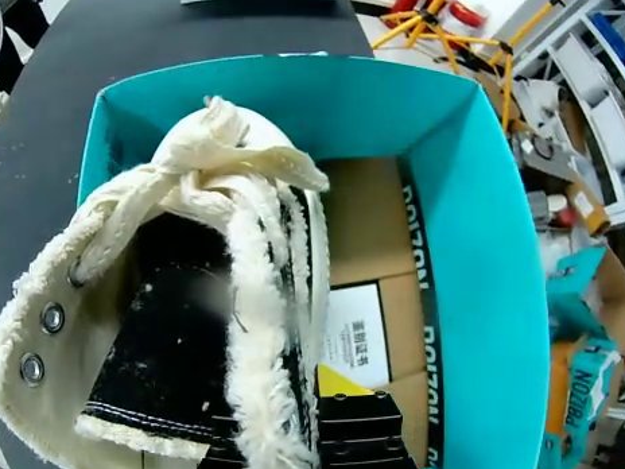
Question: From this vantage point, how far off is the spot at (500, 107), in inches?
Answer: It's about 56.8 inches away.

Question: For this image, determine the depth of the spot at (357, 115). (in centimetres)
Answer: Depth: 23.0 centimetres.

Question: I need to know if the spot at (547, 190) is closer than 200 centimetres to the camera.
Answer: Yes

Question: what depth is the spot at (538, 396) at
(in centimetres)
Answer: Looks like 13.9 centimetres.

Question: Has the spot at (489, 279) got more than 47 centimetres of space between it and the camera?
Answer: No

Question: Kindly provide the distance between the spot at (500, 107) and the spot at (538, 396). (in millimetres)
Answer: It comes to 1944 millimetres.

